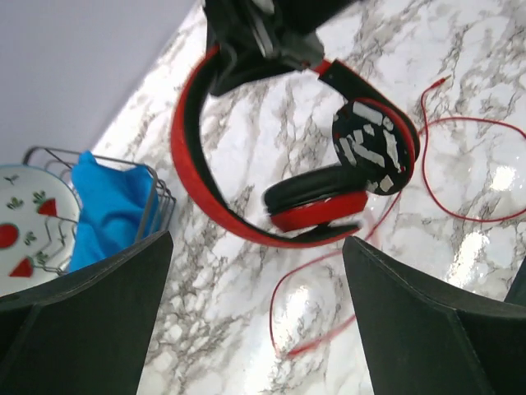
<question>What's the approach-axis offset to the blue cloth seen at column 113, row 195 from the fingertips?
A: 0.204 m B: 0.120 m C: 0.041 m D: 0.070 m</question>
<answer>A: 0.204 m</answer>
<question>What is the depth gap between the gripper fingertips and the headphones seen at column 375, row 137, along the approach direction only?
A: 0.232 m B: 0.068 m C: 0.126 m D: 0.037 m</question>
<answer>C: 0.126 m</answer>
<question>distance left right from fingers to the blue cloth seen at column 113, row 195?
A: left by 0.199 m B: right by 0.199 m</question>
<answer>A: left by 0.199 m</answer>
